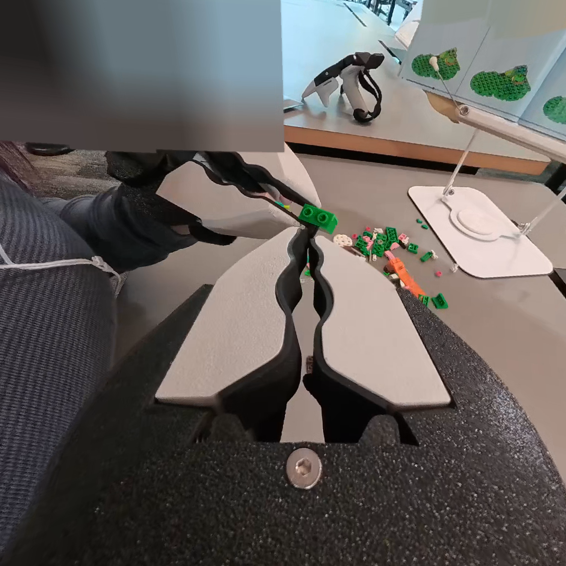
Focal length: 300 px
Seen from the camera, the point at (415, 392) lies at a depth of 6.5 cm.
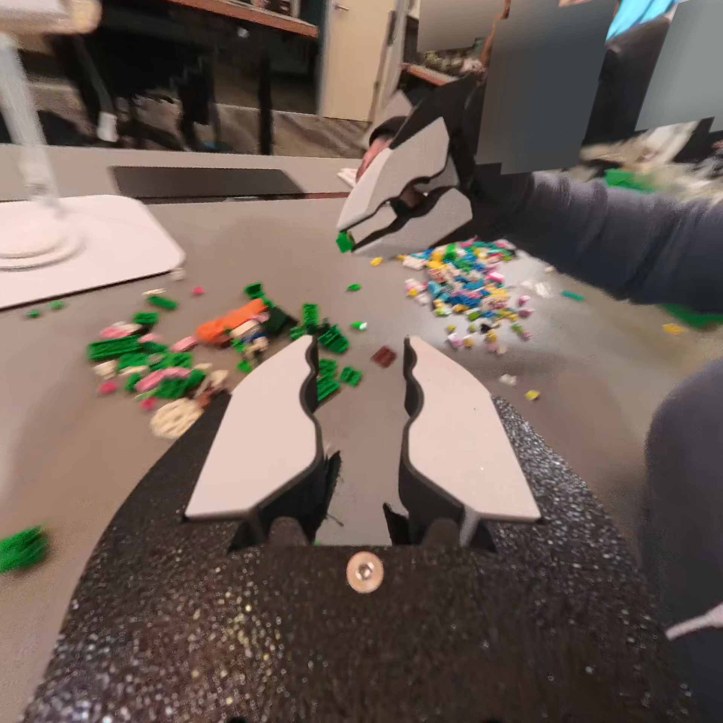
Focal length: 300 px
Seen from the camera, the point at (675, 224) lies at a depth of 25.6 cm.
